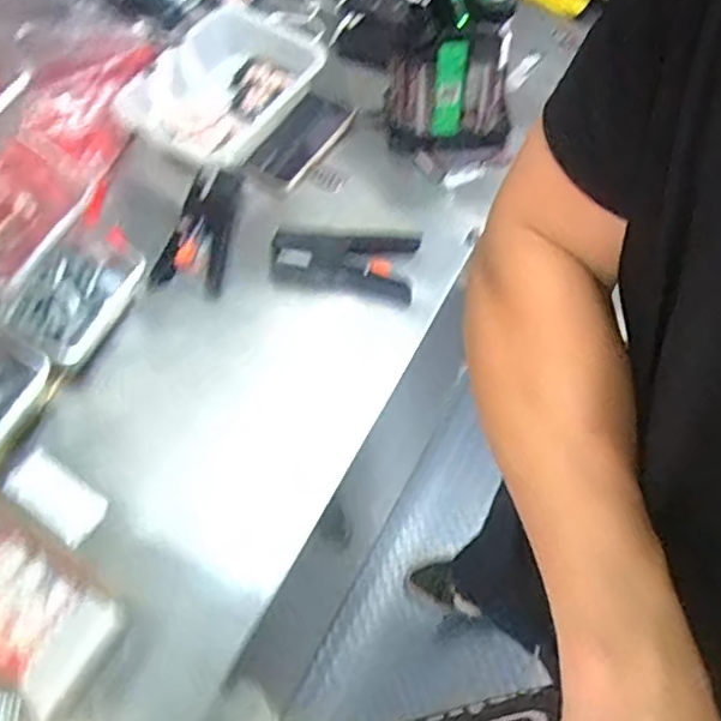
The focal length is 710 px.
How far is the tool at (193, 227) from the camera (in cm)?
87.2
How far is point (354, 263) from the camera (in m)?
0.806
